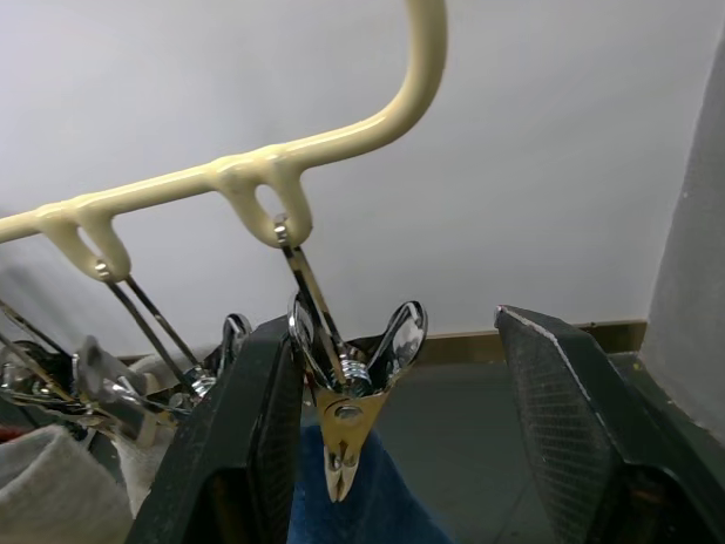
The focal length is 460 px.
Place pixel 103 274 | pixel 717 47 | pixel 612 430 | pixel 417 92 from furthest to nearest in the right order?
pixel 717 47
pixel 103 274
pixel 417 92
pixel 612 430

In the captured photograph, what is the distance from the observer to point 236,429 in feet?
0.208

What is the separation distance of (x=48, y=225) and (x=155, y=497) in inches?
3.23

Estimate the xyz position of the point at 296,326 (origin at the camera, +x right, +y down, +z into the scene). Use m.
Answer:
(-0.013, 0.011, 0.092)

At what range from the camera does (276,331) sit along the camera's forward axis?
8.7 centimetres

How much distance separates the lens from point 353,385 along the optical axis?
0.104 m

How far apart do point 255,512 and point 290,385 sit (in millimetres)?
23

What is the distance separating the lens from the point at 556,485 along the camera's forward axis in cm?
7.3

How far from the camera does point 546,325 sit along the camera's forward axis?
0.087 m

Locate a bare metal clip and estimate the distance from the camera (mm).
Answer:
(344, 406), 106 mm

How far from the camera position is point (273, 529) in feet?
0.227

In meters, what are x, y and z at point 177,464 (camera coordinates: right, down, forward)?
(-0.025, 0.026, 0.061)

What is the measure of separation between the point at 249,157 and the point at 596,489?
83mm

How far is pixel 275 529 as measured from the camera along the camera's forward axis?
7.0cm

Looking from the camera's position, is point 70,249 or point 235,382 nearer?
point 235,382

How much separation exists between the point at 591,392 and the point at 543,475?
2.1 cm

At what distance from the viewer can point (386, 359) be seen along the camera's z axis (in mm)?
108

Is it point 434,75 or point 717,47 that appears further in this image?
point 717,47
